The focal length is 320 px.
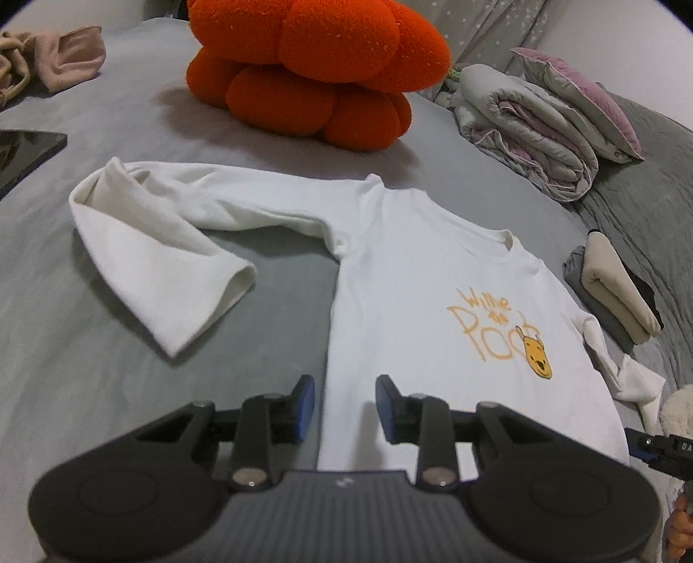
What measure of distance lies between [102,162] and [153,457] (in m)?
0.29

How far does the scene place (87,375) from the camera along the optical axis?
12.2cm

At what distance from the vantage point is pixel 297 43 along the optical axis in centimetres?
23.3

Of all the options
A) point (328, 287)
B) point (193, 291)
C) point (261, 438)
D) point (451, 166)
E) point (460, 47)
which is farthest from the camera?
point (460, 47)

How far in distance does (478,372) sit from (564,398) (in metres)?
0.12

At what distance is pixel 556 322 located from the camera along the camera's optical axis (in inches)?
13.31

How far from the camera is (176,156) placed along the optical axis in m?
0.26

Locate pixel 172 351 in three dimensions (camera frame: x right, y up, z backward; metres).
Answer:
(-0.084, -0.021, -0.143)

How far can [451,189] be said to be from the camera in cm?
46.8

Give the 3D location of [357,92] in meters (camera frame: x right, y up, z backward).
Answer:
(0.017, 0.271, -0.345)

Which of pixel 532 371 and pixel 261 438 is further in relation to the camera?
pixel 532 371

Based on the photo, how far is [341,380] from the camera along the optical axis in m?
0.18

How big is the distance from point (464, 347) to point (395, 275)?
8.0 cm

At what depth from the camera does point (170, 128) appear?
0.945ft

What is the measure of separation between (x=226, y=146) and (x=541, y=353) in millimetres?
390

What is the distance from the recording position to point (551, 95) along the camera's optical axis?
78.2 cm

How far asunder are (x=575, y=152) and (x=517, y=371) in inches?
38.49

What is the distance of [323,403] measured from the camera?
0.549 ft

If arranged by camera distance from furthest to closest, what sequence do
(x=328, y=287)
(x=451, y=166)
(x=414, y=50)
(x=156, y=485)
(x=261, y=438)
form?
(x=451, y=166), (x=414, y=50), (x=328, y=287), (x=261, y=438), (x=156, y=485)

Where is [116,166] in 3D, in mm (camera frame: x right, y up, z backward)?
(-147, 91, -158)

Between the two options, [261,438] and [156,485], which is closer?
[156,485]

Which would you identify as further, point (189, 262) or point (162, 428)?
point (189, 262)

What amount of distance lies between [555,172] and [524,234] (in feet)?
1.96
